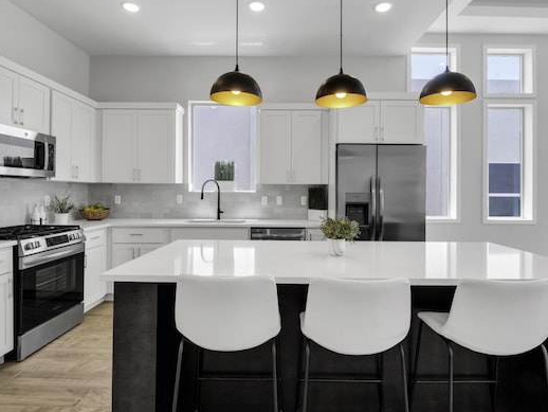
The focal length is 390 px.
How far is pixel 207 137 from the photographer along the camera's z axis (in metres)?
4.97

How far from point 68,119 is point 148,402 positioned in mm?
3141

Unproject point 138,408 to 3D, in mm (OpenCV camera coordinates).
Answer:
(-623, 926, 1849)

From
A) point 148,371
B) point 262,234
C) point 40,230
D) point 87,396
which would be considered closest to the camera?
point 148,371

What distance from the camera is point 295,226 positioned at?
417 cm

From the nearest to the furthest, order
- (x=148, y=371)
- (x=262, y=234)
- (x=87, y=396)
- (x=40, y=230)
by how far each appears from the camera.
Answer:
(x=148, y=371) → (x=87, y=396) → (x=40, y=230) → (x=262, y=234)

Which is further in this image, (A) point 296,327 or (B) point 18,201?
(B) point 18,201

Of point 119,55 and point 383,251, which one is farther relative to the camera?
point 119,55

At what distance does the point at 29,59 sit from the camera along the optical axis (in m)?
3.77

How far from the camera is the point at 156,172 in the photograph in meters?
4.58

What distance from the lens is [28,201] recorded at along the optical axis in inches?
149

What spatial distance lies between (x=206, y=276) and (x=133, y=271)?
41cm

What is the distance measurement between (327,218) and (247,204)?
2.58 meters

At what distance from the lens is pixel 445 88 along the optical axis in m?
2.28

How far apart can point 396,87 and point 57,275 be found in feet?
13.6

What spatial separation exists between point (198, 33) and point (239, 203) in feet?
6.57

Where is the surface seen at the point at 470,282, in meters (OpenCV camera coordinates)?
(0.82, 0.32, 1.61)

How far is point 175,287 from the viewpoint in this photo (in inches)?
81.1

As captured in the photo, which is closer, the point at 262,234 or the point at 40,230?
the point at 40,230

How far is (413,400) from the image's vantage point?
2.11m

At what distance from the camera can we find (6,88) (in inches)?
120

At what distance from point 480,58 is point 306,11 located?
8.56ft

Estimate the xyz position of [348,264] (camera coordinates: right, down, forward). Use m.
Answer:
(0.39, 0.30, 2.05)
